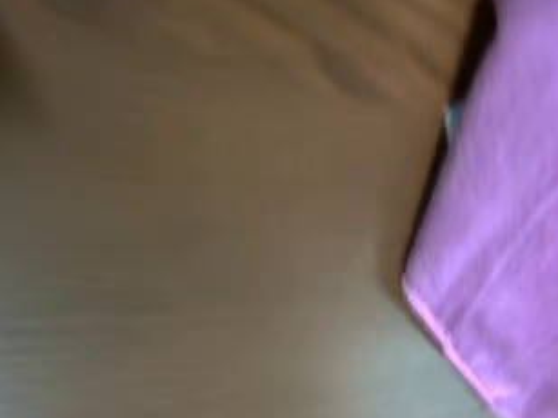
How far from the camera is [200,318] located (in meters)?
0.193

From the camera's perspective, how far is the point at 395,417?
27.4cm

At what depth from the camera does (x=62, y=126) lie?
15.3 cm

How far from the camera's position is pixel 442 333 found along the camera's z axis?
0.822 feet

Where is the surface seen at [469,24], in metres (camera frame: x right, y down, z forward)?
(0.074, -0.071, 0.225)

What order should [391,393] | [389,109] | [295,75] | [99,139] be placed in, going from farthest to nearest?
[391,393], [389,109], [295,75], [99,139]

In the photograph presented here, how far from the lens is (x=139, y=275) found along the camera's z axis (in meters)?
0.176

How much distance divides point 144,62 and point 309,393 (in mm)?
142

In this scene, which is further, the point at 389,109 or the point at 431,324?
the point at 431,324

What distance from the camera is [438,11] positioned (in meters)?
0.214

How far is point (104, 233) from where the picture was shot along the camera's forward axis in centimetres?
16.7

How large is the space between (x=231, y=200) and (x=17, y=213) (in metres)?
0.060

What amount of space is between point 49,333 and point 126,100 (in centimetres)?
6.6

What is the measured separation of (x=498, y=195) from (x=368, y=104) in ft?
0.236

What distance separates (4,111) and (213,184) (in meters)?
0.058

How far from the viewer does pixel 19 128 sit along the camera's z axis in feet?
0.485

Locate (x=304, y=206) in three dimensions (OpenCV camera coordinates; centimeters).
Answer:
(0.9, -0.1, 20.4)

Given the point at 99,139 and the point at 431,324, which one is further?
the point at 431,324

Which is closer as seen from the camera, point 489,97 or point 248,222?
point 248,222

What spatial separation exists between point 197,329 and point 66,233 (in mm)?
54

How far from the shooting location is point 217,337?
19.9 cm

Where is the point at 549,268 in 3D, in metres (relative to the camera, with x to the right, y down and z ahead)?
(0.115, 0.025, 0.238)

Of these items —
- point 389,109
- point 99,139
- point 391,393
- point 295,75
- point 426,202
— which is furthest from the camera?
point 391,393
